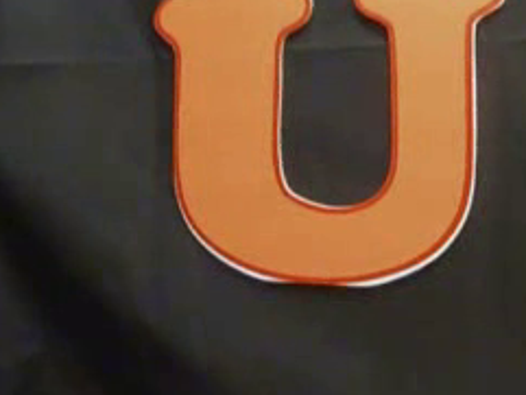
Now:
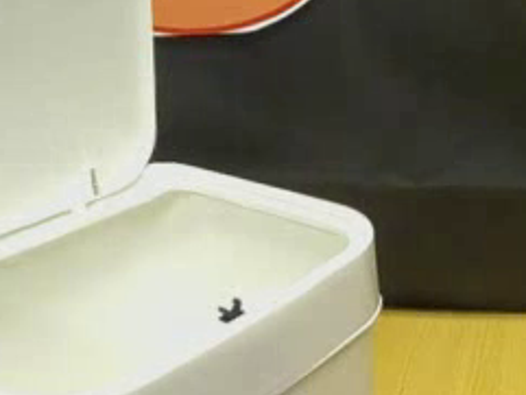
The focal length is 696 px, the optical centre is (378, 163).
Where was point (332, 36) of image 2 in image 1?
[461, 288]
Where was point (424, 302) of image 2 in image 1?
out of view
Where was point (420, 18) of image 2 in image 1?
out of view
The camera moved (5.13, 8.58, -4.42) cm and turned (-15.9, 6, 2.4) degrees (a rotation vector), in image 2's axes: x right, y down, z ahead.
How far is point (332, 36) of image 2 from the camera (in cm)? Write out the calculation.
Match in image 1: (461, 288)
Lens distortion: too large to triangulate
Depth ≈ 61.6 cm
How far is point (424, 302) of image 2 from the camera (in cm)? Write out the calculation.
Match in image 1: out of view, so can't triangulate
Depth ≈ 73.7 cm
